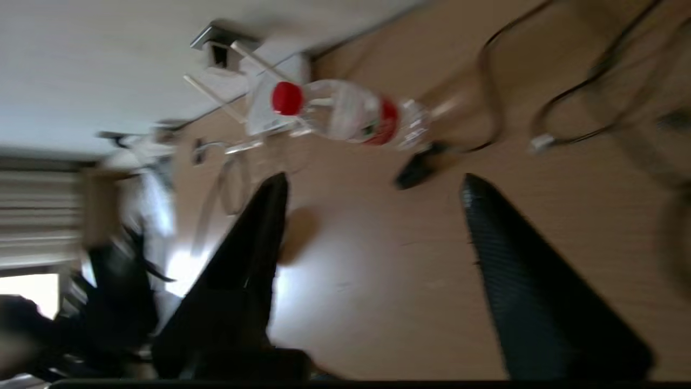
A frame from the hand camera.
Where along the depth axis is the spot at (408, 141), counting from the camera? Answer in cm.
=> 44.7 cm.
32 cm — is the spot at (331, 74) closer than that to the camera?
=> No.
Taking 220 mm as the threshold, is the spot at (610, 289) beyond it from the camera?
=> Yes.
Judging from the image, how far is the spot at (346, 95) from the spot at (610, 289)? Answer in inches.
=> 12.3 in.
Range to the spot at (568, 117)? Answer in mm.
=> 337 mm.
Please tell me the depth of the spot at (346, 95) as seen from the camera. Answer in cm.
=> 37.1 cm.
